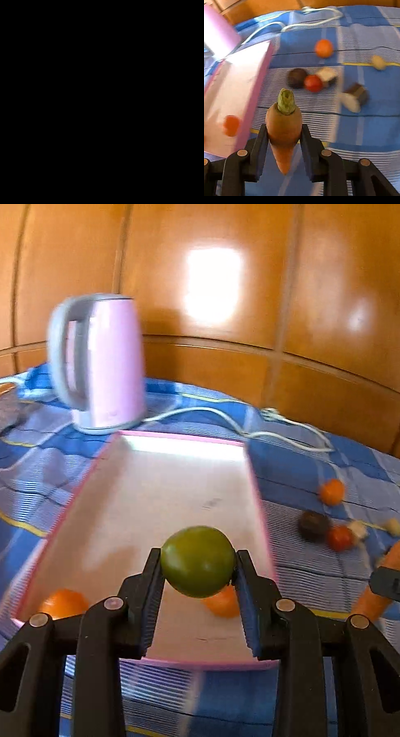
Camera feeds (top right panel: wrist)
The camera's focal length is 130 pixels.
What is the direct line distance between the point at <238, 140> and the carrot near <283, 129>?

12cm

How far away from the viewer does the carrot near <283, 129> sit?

10cm

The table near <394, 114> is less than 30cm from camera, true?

yes

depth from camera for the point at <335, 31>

30cm

